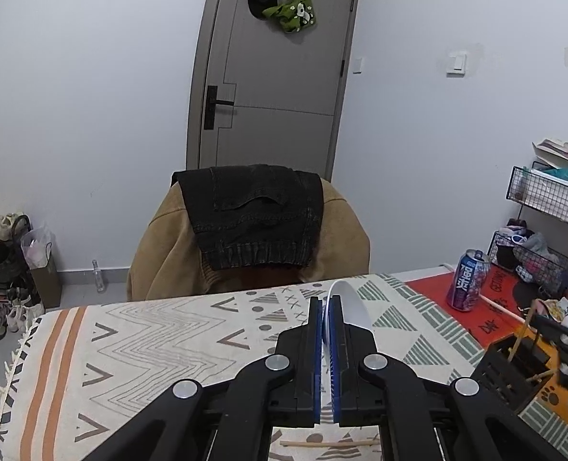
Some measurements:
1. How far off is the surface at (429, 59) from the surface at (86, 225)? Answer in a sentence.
In the real scene, the surface at (86, 225) and the surface at (429, 59) are separated by 192 cm, point to point.
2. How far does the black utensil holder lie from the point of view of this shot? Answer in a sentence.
Along the camera's viewing axis, the black utensil holder is 20 cm out.
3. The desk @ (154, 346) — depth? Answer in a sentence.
The range from the camera to the desk @ (154, 346) is 35 cm.
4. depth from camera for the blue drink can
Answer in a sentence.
The depth of the blue drink can is 46 cm.
